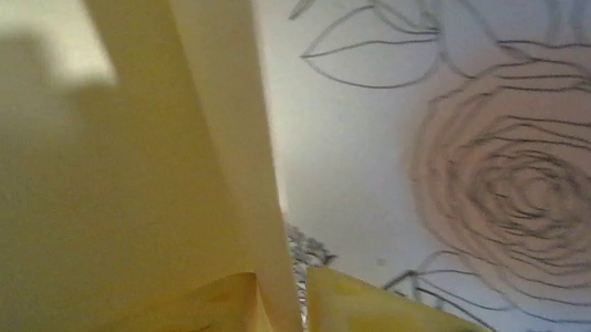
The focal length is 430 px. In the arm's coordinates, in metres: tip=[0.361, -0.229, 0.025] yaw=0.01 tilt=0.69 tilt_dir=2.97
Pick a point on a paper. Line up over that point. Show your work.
Paper: at (441, 6)
Where the gripper would land: (307, 269)
Offset right in the image ~ 0.026 m
Offset up in the image ~ 0.060 m
Image right, in the arm's axes = (cos(yaw), sin(yaw)) = (cos(0.01), sin(0.01)) = (1.000, 0.010)
Image up, in the arm's axes = (-sin(yaw), cos(yaw)) = (-0.010, 1.000)
Move = offset right * image right + offset up * image up = 0.026 * (1.000, 0.010) + 0.060 * (-0.010, 1.000) = (0.025, 0.060) m
Goal = tip + move = (0.361, -0.229) + (0.025, 0.060) = (0.386, -0.169) m
Distance to move = sqrt(0.025**2 + 0.060**2) = 0.065 m
Lined up before the move (within 0.02 m)? 0.065 >= 0.02, so no
